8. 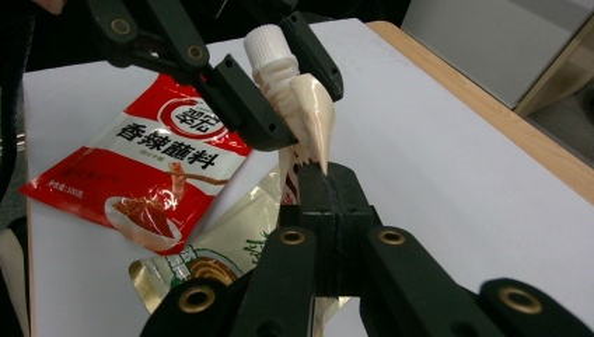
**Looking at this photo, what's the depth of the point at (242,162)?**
12.4 inches

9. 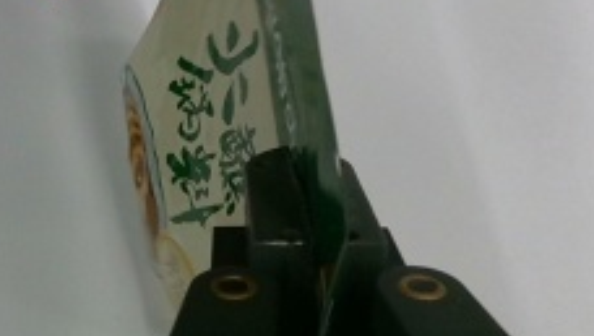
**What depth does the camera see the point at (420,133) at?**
10.3 inches

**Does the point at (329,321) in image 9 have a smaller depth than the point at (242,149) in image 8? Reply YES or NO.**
YES

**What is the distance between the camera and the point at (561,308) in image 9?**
10.4 inches

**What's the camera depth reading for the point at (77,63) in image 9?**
9.0 inches

